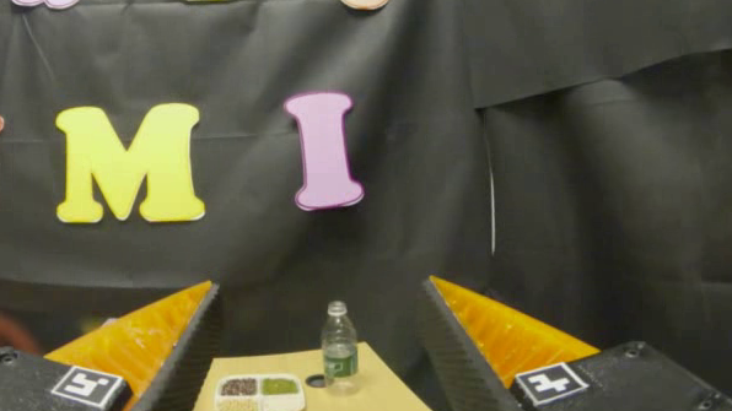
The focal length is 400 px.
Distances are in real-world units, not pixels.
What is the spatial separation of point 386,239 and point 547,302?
1.438 ft

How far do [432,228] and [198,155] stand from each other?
23.88 inches

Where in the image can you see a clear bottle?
(339, 351)

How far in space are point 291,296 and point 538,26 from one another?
906 mm

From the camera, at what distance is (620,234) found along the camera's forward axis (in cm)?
64.5

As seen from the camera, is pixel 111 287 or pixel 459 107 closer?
pixel 111 287

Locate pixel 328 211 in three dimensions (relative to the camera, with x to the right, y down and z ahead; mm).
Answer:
(-87, 17, 920)

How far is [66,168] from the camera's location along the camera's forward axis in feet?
2.274

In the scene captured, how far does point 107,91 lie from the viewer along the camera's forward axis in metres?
0.714

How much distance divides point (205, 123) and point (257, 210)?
0.254m

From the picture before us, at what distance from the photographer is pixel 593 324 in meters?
0.710

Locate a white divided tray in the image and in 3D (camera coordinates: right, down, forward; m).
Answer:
[259,409], at (-0.164, 0.416, 0.589)

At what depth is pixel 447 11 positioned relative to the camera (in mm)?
976

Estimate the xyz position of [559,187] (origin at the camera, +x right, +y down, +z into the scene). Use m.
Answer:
(0.425, -0.027, 0.792)

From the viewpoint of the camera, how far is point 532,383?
8.2cm

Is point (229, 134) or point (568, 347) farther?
point (229, 134)

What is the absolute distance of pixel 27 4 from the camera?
58.7 centimetres

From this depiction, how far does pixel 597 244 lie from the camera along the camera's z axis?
0.705m

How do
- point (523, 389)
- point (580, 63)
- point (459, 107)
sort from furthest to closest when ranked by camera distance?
point (459, 107), point (580, 63), point (523, 389)
